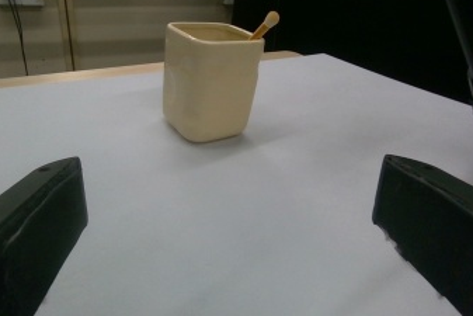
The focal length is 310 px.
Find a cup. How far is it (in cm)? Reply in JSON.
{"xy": [211, 82], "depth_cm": 28.5}
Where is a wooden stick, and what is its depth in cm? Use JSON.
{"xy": [267, 25], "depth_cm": 29.1}
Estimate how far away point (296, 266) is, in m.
0.211
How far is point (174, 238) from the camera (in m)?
0.221
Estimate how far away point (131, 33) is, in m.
1.543
